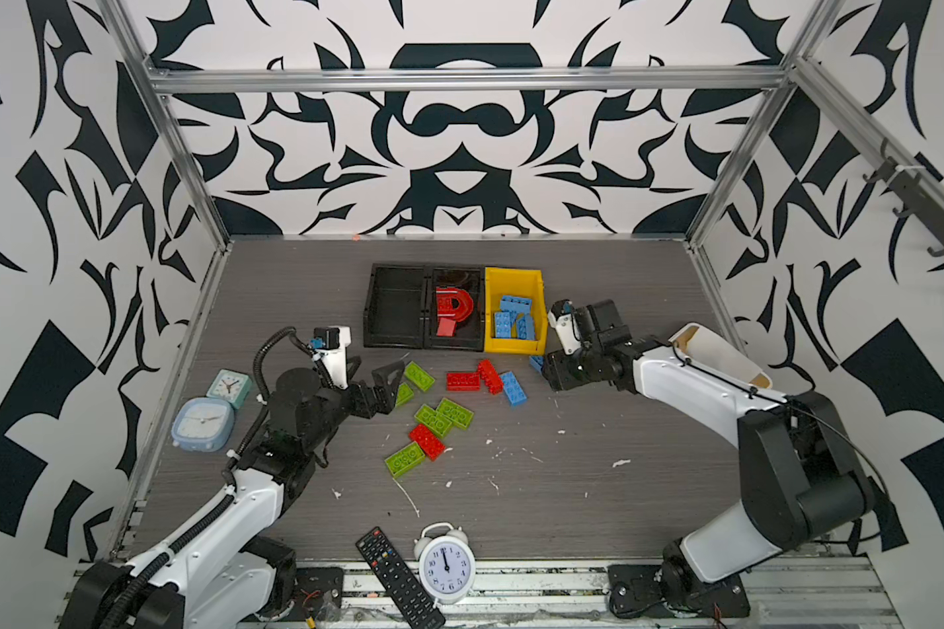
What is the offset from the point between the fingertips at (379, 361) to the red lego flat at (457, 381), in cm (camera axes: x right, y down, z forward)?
13.5, 5.9, 14.6
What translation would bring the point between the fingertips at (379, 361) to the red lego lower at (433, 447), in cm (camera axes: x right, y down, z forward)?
8.9, 16.0, 5.5
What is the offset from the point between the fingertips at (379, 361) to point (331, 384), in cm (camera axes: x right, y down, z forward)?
-6.2, 2.1, -8.7
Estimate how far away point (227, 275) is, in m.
1.207
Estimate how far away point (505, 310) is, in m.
1.051
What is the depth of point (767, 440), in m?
0.462
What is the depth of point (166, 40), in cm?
91.2
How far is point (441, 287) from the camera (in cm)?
111.2
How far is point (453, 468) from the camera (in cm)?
87.8
